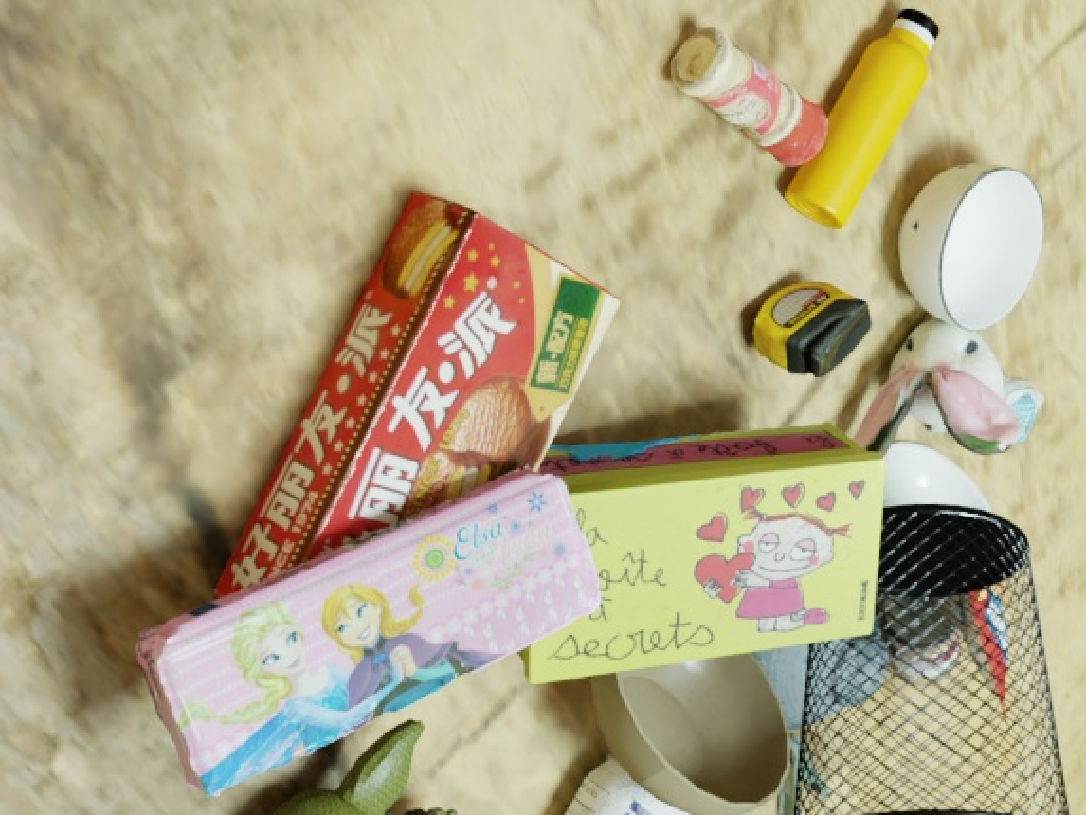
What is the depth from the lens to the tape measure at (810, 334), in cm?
110.8
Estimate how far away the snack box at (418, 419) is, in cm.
91.4
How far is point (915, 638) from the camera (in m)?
1.26
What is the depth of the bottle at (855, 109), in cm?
110.1
